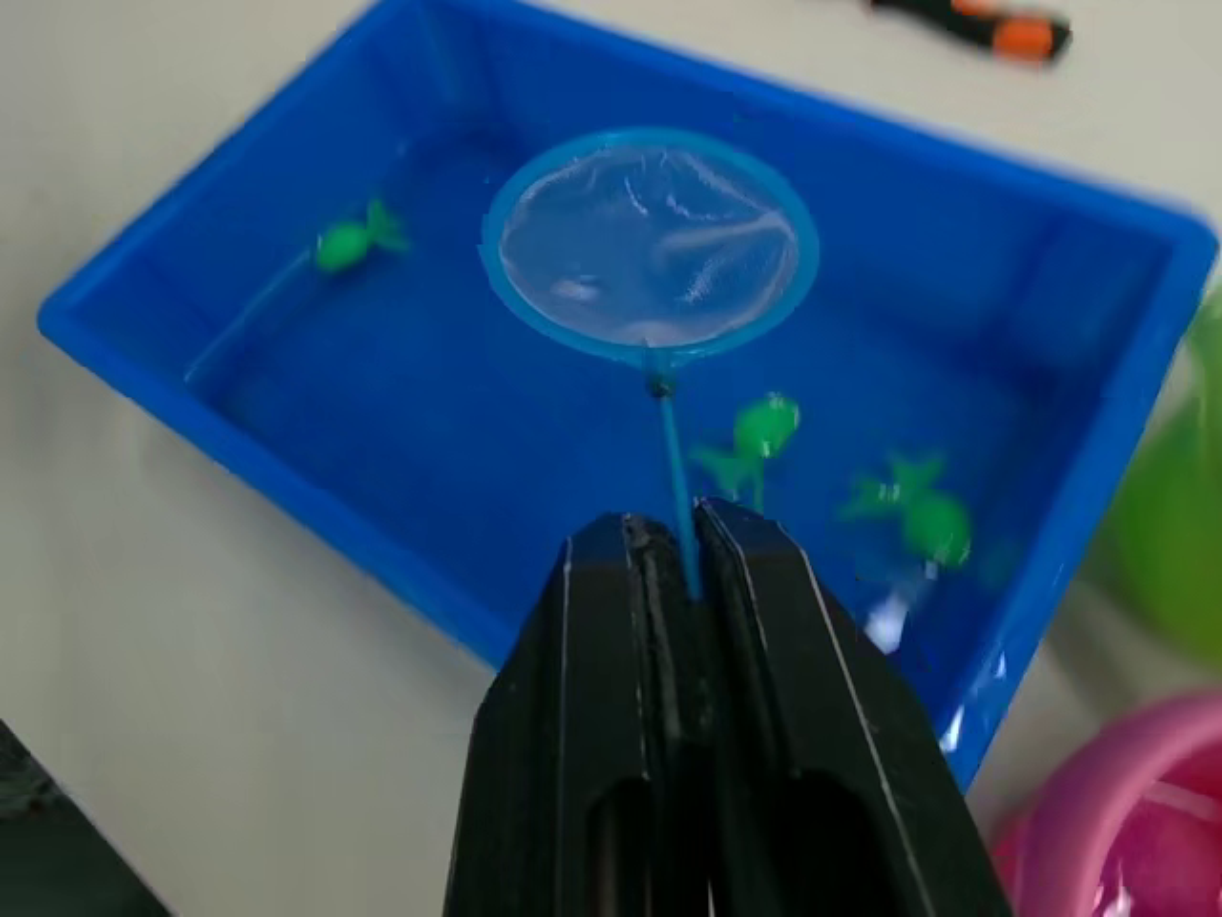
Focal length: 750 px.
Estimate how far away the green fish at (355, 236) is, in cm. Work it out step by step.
Actual size ≈ 3.6 cm
Opposite edges: (317, 248), (397, 223)
Size in the image = sqrt((397 - 317)^2 + (248 - 223)^2) = 84 px
Distance from the camera = focal length * actual size / size in the image = 750 * 3.6 / 84 = 32.1 cm
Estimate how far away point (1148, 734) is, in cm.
14.9
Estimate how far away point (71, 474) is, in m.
0.305
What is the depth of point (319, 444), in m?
0.278
